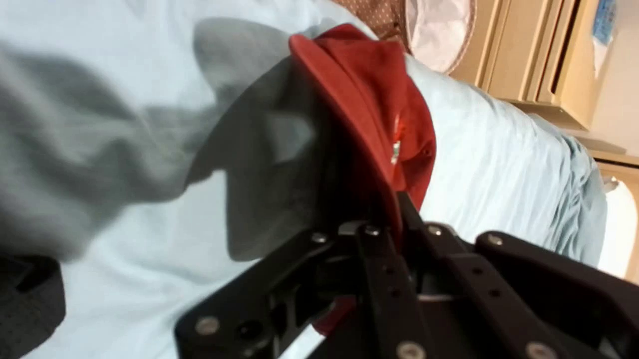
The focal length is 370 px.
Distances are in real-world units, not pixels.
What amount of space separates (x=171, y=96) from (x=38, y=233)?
0.272ft

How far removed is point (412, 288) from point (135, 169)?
14.4 cm

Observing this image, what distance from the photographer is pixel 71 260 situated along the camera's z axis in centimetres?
16.4

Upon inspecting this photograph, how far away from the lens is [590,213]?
929mm

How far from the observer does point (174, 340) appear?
0.256ft

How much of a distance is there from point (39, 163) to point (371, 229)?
0.13 m

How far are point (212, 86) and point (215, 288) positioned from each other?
123 millimetres

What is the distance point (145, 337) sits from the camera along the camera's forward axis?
20.6 centimetres

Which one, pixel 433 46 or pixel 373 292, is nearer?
pixel 373 292

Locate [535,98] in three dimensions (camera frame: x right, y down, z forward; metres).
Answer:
(0.597, -0.230, 1.024)

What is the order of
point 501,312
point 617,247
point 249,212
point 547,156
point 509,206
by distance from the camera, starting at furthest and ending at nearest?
1. point 617,247
2. point 547,156
3. point 509,206
4. point 249,212
5. point 501,312

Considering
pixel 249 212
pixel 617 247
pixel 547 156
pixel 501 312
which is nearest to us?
pixel 501 312

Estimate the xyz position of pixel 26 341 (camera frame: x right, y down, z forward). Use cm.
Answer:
(-11.3, 6.2, 14.1)

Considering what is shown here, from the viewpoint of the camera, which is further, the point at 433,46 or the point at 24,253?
the point at 433,46

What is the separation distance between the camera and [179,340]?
0.08 meters

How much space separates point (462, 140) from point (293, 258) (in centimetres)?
37.4

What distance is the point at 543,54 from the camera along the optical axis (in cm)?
100.3

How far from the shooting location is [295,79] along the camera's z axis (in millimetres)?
237

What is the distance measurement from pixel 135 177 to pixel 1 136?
0.172 feet

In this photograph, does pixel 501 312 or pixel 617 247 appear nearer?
pixel 501 312

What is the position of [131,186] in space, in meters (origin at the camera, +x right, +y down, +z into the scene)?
(-0.091, 0.003, 0.176)

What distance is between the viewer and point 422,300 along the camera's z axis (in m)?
0.10

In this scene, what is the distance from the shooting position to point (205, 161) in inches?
8.02
